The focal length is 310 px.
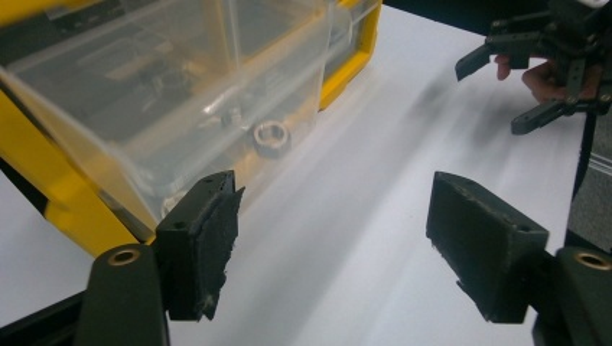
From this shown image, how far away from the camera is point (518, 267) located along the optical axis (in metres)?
0.07

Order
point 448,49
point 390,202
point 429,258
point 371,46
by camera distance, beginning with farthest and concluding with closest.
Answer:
point 448,49, point 371,46, point 390,202, point 429,258

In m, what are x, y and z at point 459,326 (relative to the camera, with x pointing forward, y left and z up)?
(0.244, -0.122, -0.122)

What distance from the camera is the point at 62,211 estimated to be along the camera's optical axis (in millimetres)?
172

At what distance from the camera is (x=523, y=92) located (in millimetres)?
431

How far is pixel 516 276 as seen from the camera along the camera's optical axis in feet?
0.23

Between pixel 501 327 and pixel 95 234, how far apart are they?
0.993 ft

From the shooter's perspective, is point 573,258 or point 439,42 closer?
point 573,258

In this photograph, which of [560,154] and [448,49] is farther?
[448,49]

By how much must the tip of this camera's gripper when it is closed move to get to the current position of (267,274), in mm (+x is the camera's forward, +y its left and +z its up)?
(151, 42, -80)

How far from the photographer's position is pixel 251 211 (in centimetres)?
30.2

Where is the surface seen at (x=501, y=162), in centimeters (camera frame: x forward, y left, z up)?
(35.2, -22.4, 1.1)

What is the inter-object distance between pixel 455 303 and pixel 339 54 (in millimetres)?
302

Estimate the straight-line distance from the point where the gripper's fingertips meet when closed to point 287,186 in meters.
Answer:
0.21

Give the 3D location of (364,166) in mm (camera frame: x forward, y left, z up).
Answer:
(341, -65, 6)

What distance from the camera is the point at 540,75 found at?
0.35 meters

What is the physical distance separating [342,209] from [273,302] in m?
0.11

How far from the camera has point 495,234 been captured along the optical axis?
0.07 metres

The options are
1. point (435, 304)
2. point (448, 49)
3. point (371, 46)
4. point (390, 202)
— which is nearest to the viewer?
point (435, 304)

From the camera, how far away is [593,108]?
0.27 metres

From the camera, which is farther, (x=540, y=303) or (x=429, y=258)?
(x=429, y=258)

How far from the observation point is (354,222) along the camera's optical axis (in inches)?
11.73

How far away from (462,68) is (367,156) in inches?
5.71

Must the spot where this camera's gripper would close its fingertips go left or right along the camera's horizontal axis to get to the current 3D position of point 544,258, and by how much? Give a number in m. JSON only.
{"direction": "right", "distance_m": 0.042}

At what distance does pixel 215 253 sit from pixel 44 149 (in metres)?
0.13

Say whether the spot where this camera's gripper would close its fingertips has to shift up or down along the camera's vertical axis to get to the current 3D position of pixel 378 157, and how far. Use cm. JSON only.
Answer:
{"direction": "up", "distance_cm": 2.3}

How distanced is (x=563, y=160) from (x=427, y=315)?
10.29 inches
